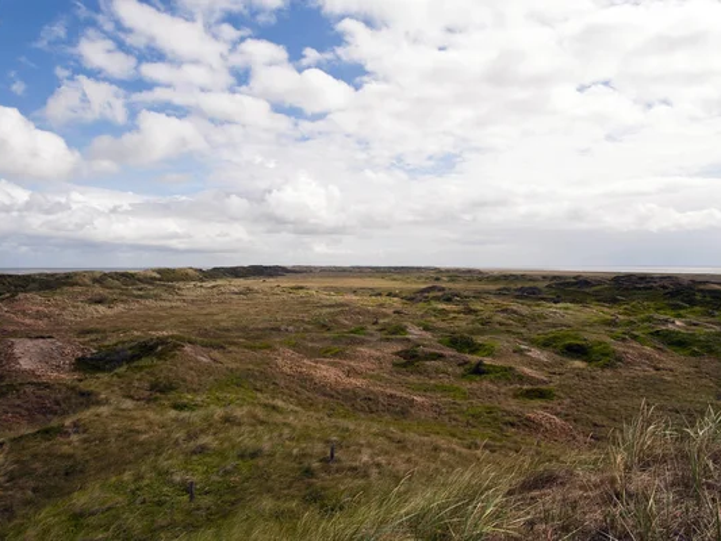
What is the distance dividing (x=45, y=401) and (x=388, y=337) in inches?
1346

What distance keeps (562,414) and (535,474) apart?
22.6 meters

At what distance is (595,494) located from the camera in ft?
25.6

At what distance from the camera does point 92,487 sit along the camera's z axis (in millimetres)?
15814

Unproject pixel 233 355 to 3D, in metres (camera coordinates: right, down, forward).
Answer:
(-10.91, 7.30, 38.84)

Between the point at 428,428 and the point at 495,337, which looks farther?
the point at 495,337

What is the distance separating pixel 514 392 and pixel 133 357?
2960cm

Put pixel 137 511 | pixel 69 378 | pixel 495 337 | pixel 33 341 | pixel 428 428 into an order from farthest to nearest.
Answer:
pixel 495 337 → pixel 33 341 → pixel 69 378 → pixel 428 428 → pixel 137 511

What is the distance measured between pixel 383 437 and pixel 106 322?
52.4m

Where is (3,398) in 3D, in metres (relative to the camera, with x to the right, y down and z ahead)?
(-20.30, 7.30, 25.57)

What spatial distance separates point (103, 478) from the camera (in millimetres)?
16657

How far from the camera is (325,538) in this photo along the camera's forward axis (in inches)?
289

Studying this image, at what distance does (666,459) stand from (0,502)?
19.3 metres

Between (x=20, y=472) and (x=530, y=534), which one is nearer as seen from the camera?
(x=530, y=534)

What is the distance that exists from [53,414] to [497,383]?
3039cm

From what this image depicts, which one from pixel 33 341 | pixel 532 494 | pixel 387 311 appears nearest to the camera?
pixel 532 494

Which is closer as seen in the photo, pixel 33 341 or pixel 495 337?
pixel 33 341

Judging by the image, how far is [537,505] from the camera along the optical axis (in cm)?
761

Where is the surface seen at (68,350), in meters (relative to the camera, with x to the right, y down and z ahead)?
(-24.03, 6.67, 37.07)

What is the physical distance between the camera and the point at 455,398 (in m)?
32.7

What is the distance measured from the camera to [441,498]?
757 centimetres

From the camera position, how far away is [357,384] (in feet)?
109

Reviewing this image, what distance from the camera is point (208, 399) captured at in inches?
1078
